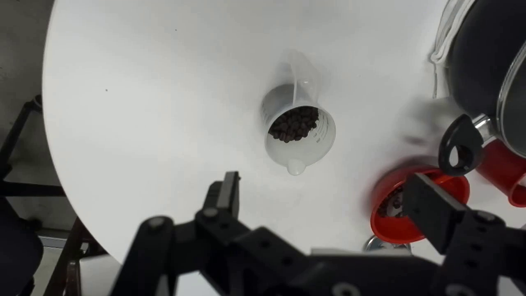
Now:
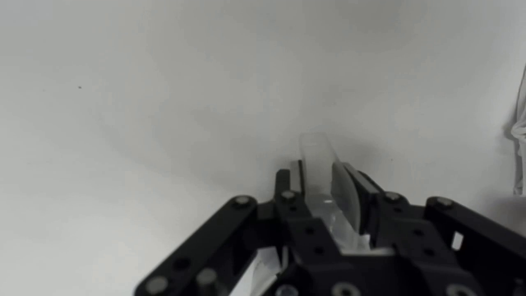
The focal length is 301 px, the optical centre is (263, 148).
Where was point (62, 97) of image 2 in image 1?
[164, 34]
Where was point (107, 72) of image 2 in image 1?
[192, 19]
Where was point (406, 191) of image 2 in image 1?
[367, 96]
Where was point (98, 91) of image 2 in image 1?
[186, 31]
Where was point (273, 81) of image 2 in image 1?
[291, 25]
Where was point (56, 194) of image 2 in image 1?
[156, 97]
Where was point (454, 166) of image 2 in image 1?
[397, 80]
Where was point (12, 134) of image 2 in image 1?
[132, 58]
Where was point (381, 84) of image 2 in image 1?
[355, 27]
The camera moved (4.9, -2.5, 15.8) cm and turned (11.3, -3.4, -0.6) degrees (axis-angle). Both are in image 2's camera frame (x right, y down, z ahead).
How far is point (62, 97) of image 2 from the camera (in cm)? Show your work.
Match in image 1: (164, 34)
Lens distortion: small
Corrected for the turn = (164, 34) rotated by (-11.3, 3.4, 0.6) degrees = (189, 98)
Shift in x = 189 - 62 = 127 px
Pixels from centre = 189 - 263 = -74 px
Depth = (focal length * move right - pixels from centre * move ahead) / shift = (301 * 4.9 - (-74) * 15.8) / 127 = (1474.9 - (-1169.2)) / 127 = 2644.1 / 127 = 20.8 cm
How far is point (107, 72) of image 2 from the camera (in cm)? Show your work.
Match in image 1: (192, 19)
Lens distortion: small
Corrected for the turn = (192, 19) rotated by (-11.3, 3.4, 0.6) degrees = (215, 85)
Shift in x = 215 - 107 = 108 px
Pixels from centre = 215 - 263 = -48 px
Depth = (focal length * move right - pixels from centre * move ahead) / shift = (301 * 4.9 - (-48) * 15.8) / 108 = (1474.9 - (-758.4)) / 108 = 2233.3 / 108 = 20.7 cm
